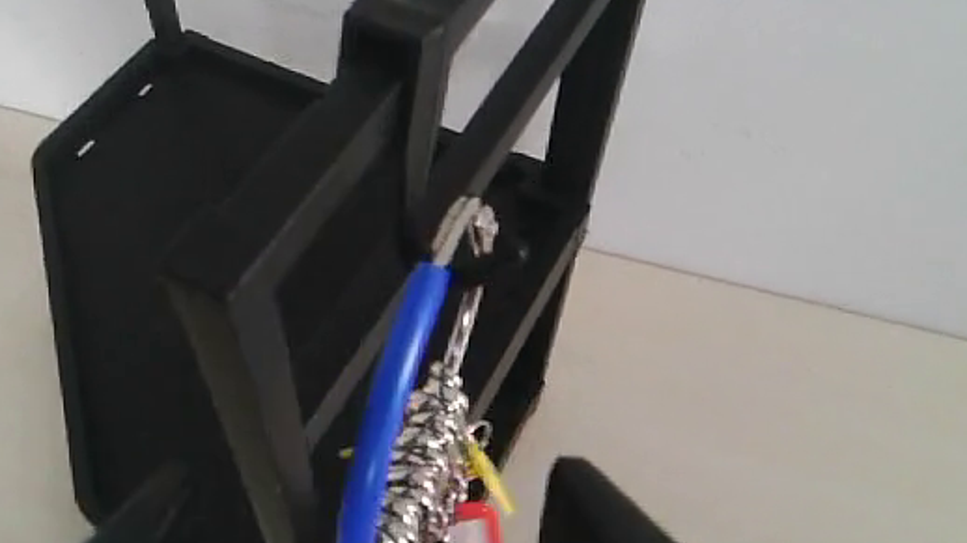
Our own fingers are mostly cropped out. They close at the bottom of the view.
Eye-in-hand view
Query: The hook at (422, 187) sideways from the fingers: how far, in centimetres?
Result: right 0.9 centimeters
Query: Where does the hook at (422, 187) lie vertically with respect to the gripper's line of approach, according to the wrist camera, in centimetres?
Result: up 2.5 centimeters
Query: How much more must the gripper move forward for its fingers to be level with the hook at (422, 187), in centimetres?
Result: 7.4 centimeters
